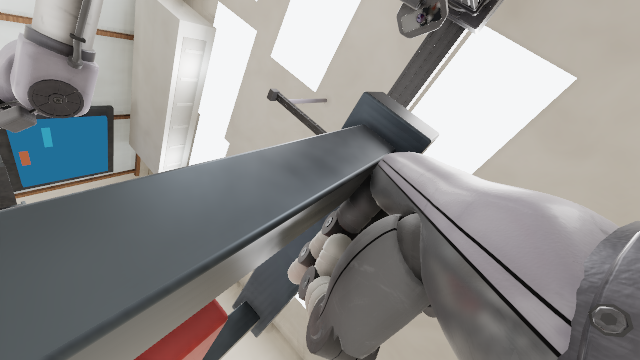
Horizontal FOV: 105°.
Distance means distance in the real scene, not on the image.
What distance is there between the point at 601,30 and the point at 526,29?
0.289 metres

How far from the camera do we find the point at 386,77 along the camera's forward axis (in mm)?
1738

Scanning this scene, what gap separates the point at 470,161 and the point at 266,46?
189.6cm

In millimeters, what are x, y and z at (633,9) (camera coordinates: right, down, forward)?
(1392, -757, 1104)

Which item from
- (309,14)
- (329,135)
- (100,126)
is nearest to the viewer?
(329,135)

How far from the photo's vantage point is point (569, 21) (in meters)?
1.214

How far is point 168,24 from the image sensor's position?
2197 millimetres

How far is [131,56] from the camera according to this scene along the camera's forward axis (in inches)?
105.73

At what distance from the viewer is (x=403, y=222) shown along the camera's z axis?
0.078 metres

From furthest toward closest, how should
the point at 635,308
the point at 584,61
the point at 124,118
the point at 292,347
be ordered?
the point at 292,347 → the point at 124,118 → the point at 584,61 → the point at 635,308

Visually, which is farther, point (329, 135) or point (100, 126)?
point (100, 126)

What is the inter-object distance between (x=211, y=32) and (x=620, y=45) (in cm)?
283.0

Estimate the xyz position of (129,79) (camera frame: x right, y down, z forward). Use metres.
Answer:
(-2.165, -1.142, 2.825)

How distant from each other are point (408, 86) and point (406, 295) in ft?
4.117

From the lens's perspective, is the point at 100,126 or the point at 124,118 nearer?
the point at 100,126

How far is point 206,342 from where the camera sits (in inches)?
3.77

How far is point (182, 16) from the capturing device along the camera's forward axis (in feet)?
7.178

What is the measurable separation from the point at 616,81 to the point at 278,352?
12.624 feet

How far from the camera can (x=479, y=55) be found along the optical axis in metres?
1.430

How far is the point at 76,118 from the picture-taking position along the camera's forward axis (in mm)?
2595

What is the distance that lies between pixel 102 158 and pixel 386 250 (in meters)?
4.054

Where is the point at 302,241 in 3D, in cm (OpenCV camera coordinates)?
(-1.6, 5.5, 22.2)

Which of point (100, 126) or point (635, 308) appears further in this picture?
point (100, 126)
